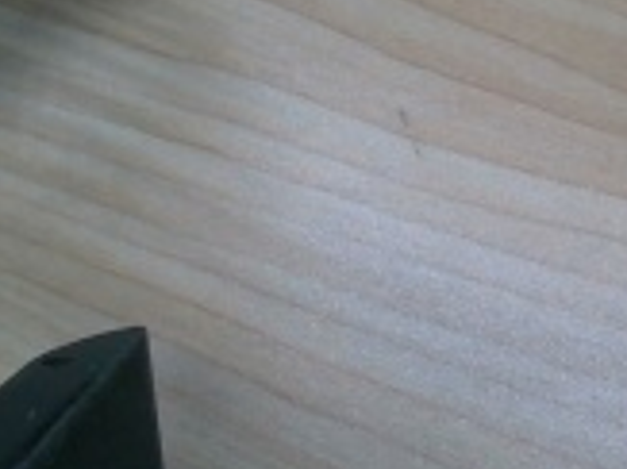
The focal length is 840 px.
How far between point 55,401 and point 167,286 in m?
0.056

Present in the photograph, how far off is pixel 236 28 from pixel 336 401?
74mm

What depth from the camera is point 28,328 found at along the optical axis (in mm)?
132

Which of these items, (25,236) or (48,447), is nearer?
(48,447)

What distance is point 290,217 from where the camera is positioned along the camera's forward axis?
0.444 ft

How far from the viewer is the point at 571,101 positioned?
13.9 centimetres

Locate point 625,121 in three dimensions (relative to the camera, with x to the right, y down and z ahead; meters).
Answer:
(0.052, -0.019, 0.135)

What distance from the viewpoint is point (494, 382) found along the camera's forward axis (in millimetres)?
116

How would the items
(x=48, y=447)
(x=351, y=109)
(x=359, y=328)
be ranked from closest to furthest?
(x=48, y=447) → (x=359, y=328) → (x=351, y=109)

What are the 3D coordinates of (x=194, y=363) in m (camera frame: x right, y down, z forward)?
(-0.017, 0.019, 0.125)

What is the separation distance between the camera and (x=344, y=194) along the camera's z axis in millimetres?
136

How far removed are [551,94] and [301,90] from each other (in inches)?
1.68

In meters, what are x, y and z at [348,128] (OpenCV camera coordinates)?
(0.006, -0.018, 0.143)

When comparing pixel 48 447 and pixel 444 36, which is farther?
pixel 444 36

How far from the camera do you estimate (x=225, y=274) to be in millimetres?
132

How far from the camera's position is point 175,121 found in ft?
0.487

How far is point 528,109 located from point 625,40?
0.023 meters

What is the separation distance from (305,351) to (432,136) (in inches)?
1.68

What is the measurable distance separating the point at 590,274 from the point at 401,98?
4.5 centimetres

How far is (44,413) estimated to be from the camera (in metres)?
0.075

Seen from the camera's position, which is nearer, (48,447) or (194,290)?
(48,447)

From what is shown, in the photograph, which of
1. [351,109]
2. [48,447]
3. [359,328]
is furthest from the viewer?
[351,109]

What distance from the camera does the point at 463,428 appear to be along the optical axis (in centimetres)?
11.3
